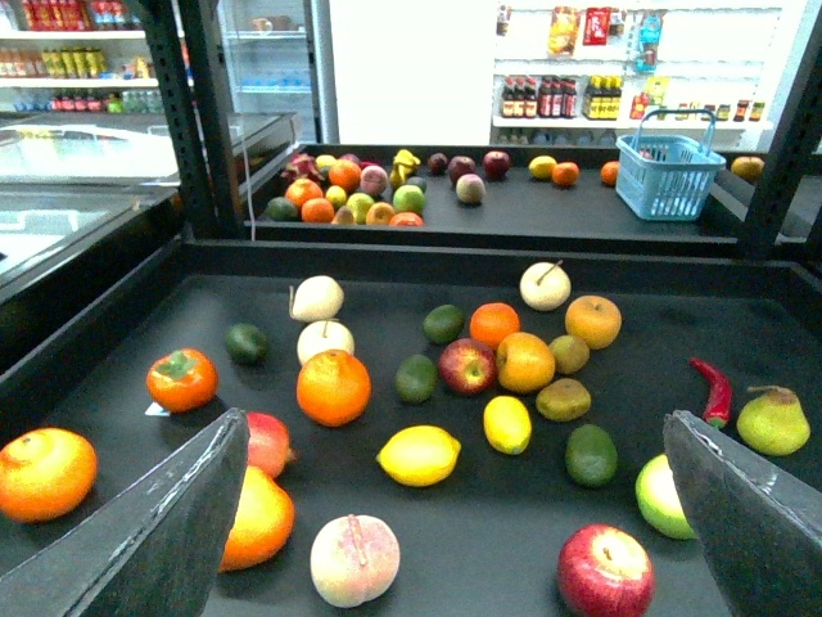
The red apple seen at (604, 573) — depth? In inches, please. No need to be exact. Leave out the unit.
18
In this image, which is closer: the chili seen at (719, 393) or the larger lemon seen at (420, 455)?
larger lemon
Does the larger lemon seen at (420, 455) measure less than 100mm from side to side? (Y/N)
Y
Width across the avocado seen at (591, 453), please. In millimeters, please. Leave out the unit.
62
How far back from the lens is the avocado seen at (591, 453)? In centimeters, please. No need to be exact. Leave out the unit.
61
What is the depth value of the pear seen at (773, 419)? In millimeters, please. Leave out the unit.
651
